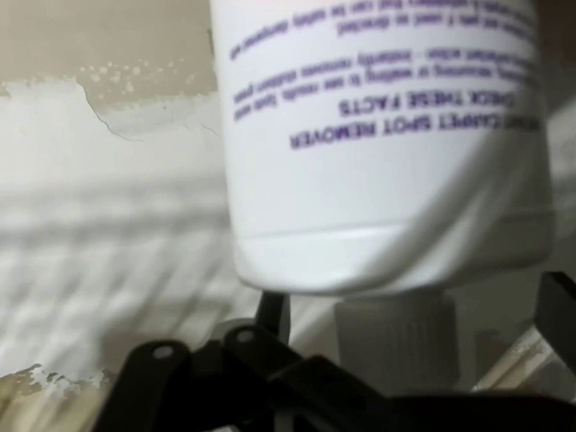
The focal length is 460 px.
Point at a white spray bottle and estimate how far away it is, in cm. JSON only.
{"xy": [389, 176], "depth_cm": 8.5}
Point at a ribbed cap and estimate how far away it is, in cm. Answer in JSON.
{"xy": [398, 344], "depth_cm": 11.2}
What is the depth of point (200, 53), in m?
0.342
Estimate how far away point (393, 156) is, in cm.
8.5
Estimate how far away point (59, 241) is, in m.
0.331
